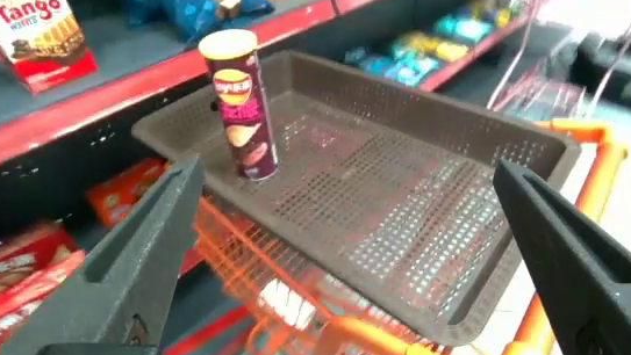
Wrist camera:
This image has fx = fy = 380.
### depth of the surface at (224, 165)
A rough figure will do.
Estimated at 25 in.

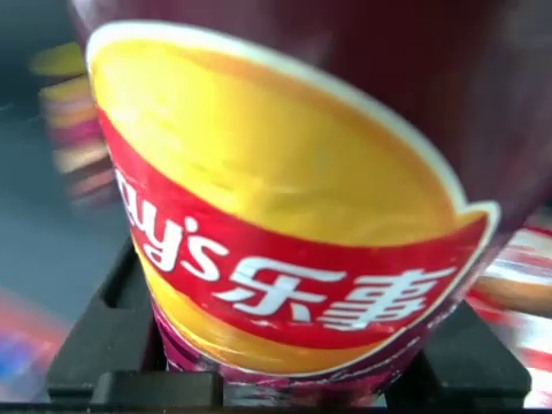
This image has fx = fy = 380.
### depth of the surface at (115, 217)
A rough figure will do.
Estimated at 21 in.

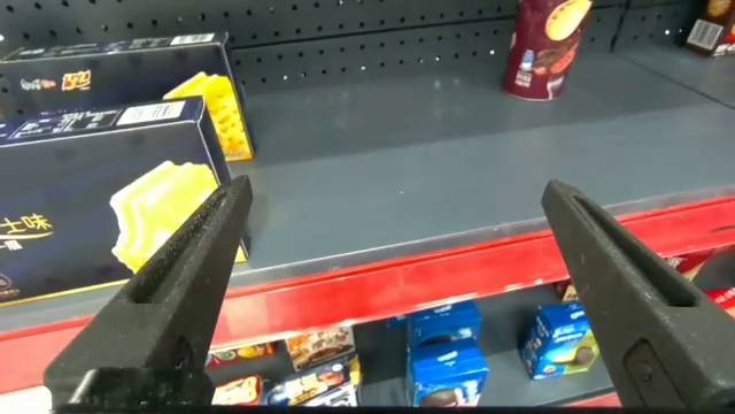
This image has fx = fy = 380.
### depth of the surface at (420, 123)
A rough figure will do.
Estimated at 16 in.

